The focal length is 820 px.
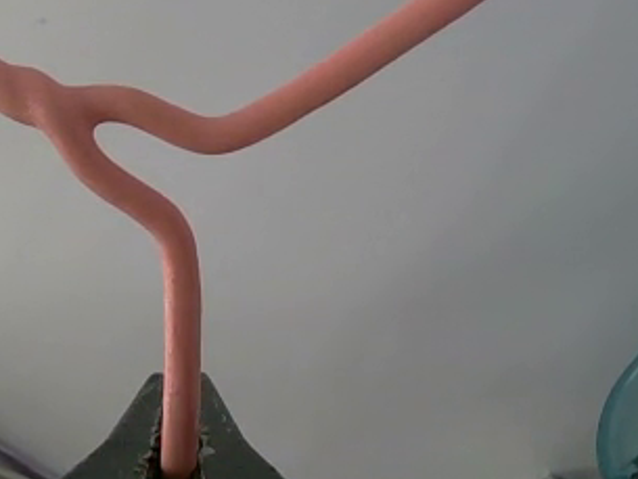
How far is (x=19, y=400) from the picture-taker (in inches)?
31.04

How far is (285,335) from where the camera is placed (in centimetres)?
76.6

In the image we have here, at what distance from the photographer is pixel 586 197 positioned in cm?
72.1

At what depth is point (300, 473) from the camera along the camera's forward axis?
844mm

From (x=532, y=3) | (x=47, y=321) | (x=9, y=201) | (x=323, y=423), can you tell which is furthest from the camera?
(x=323, y=423)

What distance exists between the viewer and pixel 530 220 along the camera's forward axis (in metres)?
0.728

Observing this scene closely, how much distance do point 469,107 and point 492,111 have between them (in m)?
0.019

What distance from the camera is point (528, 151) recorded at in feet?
2.292

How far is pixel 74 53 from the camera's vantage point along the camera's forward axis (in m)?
0.636

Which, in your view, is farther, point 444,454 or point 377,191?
point 444,454

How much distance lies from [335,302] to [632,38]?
316mm

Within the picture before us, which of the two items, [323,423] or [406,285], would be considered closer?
[406,285]

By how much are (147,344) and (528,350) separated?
0.355 metres

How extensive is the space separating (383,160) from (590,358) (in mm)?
284

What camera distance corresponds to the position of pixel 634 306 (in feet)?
2.537

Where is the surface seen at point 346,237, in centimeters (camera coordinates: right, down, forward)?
(2.2, -0.1, 72.4)

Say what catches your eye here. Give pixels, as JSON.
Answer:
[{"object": "hanger", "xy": [178, 285]}]

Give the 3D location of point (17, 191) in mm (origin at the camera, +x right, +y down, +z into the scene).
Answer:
(-261, -42, 687)
